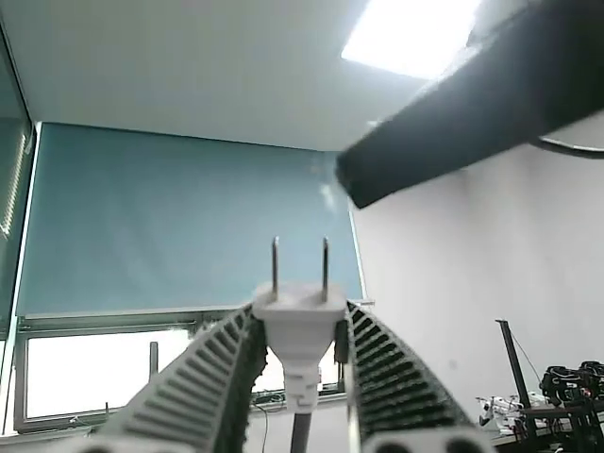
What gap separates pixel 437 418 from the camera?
3.27 inches

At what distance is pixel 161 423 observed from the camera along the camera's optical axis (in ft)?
0.27

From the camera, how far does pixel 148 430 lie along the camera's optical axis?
81 mm

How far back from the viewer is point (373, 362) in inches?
3.91

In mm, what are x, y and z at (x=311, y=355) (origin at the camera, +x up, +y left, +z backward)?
(-38, -6, -122)

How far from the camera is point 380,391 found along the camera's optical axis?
0.09 metres

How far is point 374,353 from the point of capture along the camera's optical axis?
0.10 metres

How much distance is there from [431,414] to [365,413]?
13 millimetres

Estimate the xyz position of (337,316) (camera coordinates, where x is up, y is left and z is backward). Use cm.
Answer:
(-2.6, -1.2, -11.8)

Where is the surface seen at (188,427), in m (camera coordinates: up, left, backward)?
(-0.039, 0.020, -0.081)

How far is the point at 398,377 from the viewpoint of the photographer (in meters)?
0.09

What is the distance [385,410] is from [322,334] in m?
0.04

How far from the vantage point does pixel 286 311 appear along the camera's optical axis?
4.62 inches

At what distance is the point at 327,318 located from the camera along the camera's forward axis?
11.8 cm
